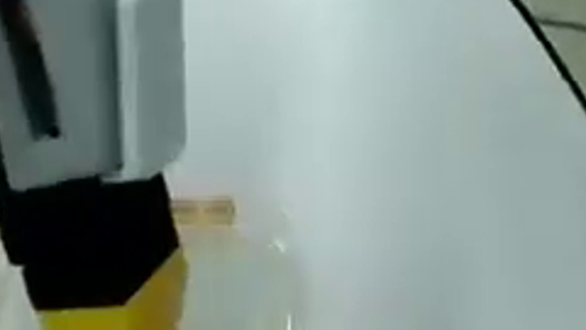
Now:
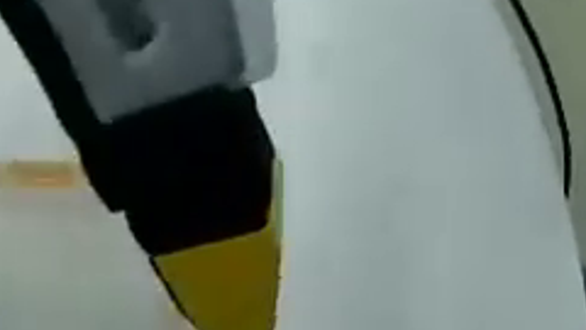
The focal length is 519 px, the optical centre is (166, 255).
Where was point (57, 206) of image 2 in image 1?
hidden
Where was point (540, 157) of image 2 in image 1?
out of view
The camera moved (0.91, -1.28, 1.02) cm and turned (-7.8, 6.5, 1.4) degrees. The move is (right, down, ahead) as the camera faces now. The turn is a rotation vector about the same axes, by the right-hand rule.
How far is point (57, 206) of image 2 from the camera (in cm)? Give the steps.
Match in image 1: hidden, so can't triangulate
Estimated depth ≈ 24.6 cm
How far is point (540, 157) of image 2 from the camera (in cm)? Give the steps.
Match in image 1: out of view, so can't triangulate
Estimated depth ≈ 22.2 cm
